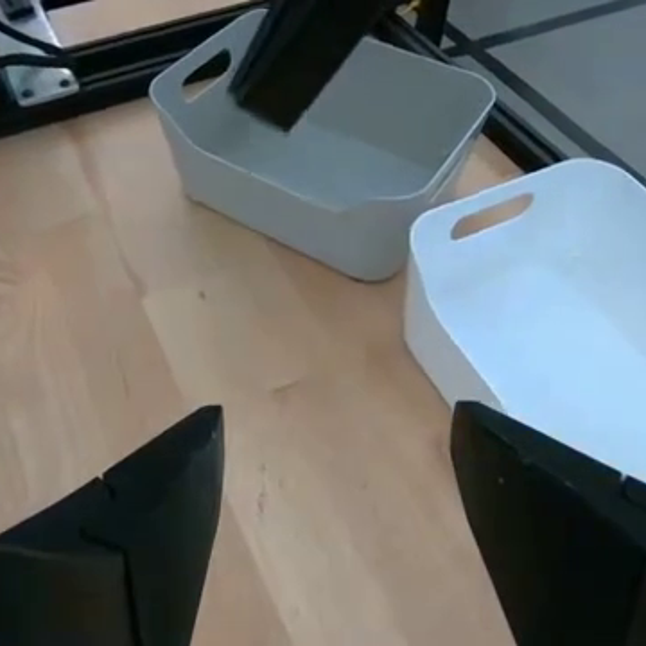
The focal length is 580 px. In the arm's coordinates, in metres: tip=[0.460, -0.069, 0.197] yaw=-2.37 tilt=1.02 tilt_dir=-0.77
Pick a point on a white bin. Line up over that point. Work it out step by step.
White bin: at (591, 323)
Going straight down, the gripper lands at: (321, 627)
Gap right in the image ≈ 0.174 m
Gap up in the image ≈ 0.166 m
Image right, in the arm's axes = (cos(yaw), sin(yaw)) = (cos(-2.37), sin(-2.37)) = (-0.717, -0.697)
Image up, in the arm's axes = (-sin(yaw), cos(yaw)) = (0.697, -0.717)
Move = gap right × image right + gap up × image up = 0.174 × (-0.717, -0.697) + 0.166 × (0.697, -0.717) = (-0.009, -0.240) m
Goal = tip + move = (0.460, -0.069) + (-0.009, -0.240) = (0.451, -0.309) m
Length of the move = √((-0.009)² + (-0.240)²) = 0.240 m
Already lined up (within 0.02 m)? 0.240 ≥ 0.02, so no
